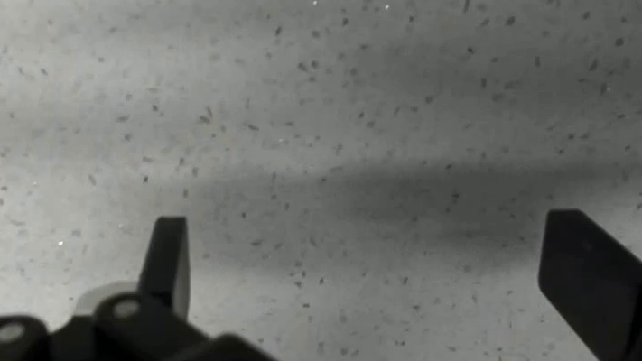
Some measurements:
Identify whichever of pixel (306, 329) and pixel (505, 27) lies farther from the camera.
Pixel (306, 329)
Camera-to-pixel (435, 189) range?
0.230 m
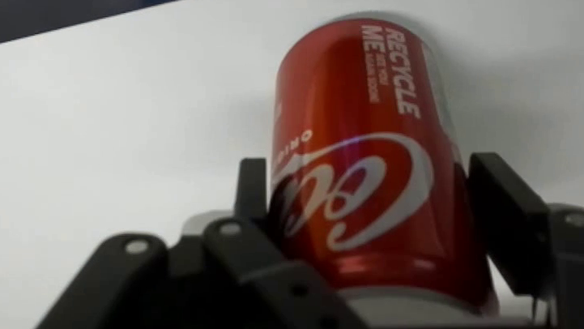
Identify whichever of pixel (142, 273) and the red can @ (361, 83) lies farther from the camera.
The red can @ (361, 83)
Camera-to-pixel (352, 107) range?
0.161 m
